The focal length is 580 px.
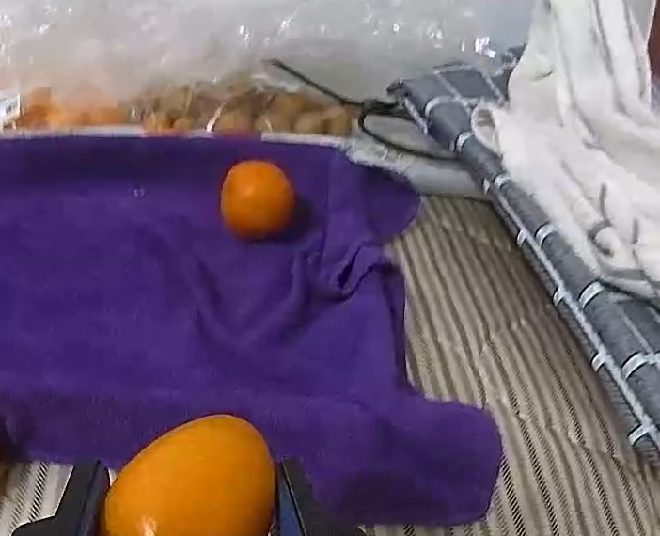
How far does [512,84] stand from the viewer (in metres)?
0.40

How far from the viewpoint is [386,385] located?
210mm

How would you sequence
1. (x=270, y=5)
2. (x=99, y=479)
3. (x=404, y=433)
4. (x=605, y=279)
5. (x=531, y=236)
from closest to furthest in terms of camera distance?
(x=99, y=479), (x=404, y=433), (x=605, y=279), (x=531, y=236), (x=270, y=5)

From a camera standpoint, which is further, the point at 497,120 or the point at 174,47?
the point at 174,47

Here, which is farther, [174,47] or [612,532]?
[174,47]

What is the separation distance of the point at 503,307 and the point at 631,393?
91mm

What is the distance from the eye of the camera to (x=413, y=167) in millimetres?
381

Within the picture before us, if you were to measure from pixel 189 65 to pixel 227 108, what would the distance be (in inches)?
1.69

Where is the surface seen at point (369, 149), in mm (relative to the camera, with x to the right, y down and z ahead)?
(28, -77, 379)

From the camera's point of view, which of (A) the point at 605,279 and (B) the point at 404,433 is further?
(A) the point at 605,279

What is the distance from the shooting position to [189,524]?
90 millimetres

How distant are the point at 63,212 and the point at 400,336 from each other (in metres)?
0.21

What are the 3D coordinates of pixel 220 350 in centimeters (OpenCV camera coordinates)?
(-4.8, 3.6, 24.9)

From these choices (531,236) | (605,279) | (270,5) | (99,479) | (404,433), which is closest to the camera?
(99,479)

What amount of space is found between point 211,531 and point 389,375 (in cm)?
13.1

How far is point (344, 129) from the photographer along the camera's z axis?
427 millimetres

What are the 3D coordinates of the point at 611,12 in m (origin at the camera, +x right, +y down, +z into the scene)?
(0.185, -0.160, 0.310)

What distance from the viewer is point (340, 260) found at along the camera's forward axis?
268mm

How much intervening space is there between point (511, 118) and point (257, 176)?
16.1 centimetres

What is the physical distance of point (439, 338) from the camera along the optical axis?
0.947 ft

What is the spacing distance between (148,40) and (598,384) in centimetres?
37.1

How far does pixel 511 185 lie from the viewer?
1.056 ft

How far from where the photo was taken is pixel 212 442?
10.3 cm
